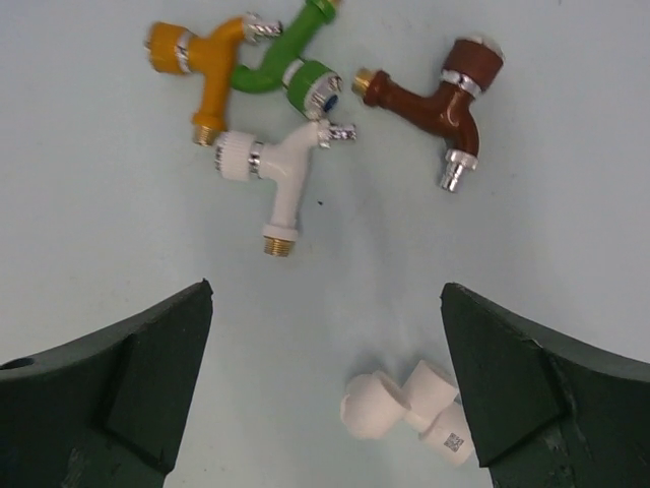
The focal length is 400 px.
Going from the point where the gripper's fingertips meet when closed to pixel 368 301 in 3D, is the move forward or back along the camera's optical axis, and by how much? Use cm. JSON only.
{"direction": "forward", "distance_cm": 16.4}

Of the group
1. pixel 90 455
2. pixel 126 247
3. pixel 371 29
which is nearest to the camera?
pixel 90 455

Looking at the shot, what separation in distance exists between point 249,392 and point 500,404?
0.270m

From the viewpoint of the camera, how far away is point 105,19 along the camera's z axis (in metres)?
0.354

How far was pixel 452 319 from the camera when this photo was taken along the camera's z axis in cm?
13.7

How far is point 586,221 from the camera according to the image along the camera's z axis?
0.285 metres

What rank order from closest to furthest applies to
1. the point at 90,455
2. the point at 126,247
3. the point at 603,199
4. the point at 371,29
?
the point at 90,455, the point at 603,199, the point at 371,29, the point at 126,247

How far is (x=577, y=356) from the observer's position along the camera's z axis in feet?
0.262

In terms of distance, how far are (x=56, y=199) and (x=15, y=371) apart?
1.179 feet

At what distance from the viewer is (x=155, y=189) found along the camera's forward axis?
1.134ft

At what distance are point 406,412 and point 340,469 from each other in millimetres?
95

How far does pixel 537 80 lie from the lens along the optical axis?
0.953 feet

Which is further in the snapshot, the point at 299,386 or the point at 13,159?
the point at 13,159

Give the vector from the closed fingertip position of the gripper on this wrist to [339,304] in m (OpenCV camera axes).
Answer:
(0.009, 0.029, 0.168)

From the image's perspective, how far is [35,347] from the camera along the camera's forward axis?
369 mm

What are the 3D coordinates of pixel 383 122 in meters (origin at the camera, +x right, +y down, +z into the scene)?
(0.042, -0.097, 0.311)

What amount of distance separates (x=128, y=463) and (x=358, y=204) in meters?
0.250

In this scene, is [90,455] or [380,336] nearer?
[90,455]

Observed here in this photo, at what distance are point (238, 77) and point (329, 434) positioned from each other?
297 millimetres

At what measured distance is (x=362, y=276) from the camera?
31.4cm

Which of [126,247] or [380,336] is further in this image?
[126,247]

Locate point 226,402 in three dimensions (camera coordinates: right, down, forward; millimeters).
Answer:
(-87, 131, 334)

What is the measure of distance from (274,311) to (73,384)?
0.259 m

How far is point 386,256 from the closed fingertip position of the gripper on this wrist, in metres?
0.168

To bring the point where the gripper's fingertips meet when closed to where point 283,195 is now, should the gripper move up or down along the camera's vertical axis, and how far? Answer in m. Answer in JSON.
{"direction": "up", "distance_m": 0.057}

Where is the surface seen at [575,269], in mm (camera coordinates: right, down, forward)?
(179, 17, 286)

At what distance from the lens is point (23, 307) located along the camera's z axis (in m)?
0.371
